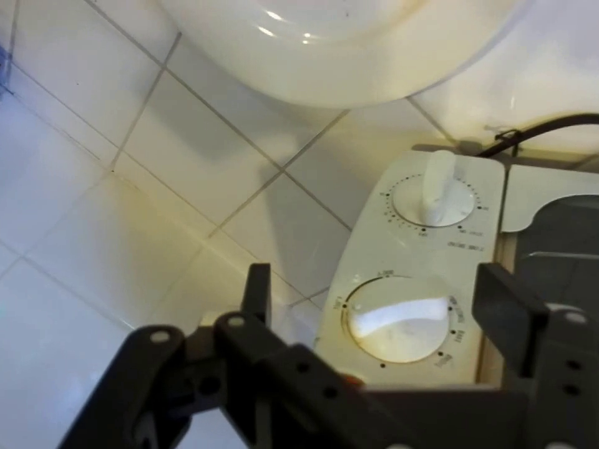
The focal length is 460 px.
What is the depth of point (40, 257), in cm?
37.6
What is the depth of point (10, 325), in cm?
34.7
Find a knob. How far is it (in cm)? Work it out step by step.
Pixel: (396, 309)
Edge pixels: (347, 319), (448, 320)
Size in pixels = sqrt((448 - 347)^2 + (320 - 319)^2) = 101 px
Actual size: about 3.9 cm
Distance = focal length * actual size / size in pixels = 460 * 3.9 / 101 = 17.8 cm
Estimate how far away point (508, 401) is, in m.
0.092
